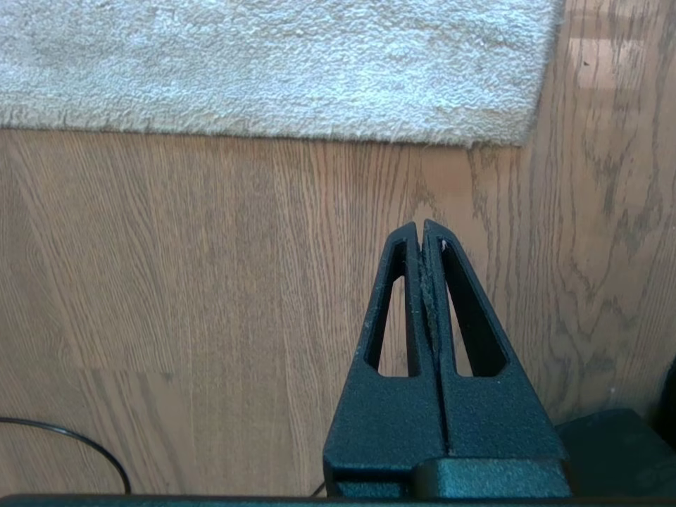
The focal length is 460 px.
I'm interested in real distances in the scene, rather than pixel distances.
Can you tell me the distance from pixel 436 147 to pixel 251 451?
17.41 inches

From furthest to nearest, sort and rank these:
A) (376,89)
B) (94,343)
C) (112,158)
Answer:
1. (94,343)
2. (112,158)
3. (376,89)

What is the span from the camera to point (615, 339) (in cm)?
46.8

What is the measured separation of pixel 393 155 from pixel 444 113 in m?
0.065

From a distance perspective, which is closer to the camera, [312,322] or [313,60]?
[313,60]

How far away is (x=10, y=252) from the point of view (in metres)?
0.516

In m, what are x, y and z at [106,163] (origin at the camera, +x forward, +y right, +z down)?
(0.460, -0.220, -0.086)

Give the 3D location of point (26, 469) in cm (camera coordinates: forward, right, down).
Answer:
(65.3, -42.0, 29.4)

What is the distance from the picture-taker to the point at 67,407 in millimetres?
599

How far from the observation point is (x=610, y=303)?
452 millimetres

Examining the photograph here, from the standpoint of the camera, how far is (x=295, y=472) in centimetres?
59.9

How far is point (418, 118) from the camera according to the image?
1.246 ft

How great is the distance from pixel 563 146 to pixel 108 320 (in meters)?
0.512

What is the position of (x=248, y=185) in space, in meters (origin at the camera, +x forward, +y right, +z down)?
(0.450, -0.084, -0.065)

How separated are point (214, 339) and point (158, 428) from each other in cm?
16.7

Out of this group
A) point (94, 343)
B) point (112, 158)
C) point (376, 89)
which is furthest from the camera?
point (94, 343)

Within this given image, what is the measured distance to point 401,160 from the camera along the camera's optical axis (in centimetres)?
42.2

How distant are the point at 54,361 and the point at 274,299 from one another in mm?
289

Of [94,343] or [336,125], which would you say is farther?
[94,343]

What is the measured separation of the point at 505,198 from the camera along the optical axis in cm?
42.3

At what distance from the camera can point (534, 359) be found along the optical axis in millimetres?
490

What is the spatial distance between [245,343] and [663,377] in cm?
47.5
